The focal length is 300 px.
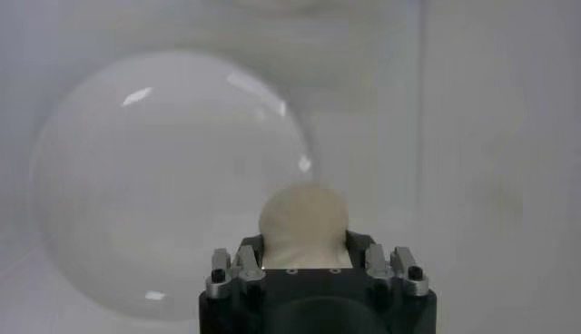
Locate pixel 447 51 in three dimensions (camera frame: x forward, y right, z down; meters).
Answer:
(0.483, 0.251, -0.197)

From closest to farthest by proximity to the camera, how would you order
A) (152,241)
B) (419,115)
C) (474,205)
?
1. (152,241)
2. (474,205)
3. (419,115)

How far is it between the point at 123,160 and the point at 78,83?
0.096 meters

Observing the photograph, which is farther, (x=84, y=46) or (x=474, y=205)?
(x=474, y=205)

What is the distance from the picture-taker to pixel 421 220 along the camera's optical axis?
52.0 centimetres

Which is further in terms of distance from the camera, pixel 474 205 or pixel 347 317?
pixel 474 205

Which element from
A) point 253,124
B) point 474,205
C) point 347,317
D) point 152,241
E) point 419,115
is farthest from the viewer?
point 419,115

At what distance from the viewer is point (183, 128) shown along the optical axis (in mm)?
366

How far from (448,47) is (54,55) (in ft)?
1.773

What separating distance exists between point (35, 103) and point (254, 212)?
27.0 cm

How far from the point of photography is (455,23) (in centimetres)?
47.1

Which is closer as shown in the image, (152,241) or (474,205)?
(152,241)

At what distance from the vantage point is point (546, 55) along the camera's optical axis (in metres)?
0.358

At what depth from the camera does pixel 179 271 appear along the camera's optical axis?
36.6 cm

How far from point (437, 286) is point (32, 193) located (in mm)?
565

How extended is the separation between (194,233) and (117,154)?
0.128 m

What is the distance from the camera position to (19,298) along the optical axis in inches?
12.17

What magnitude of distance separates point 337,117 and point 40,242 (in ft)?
1.296

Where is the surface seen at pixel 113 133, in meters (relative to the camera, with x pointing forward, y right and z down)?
(0.334, -0.203, -0.044)

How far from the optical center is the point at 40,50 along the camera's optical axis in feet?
1.036

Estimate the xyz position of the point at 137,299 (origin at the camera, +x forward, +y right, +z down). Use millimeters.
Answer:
(347, -182, 149)

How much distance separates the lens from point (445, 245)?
1.578ft

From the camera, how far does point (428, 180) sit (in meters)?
0.512
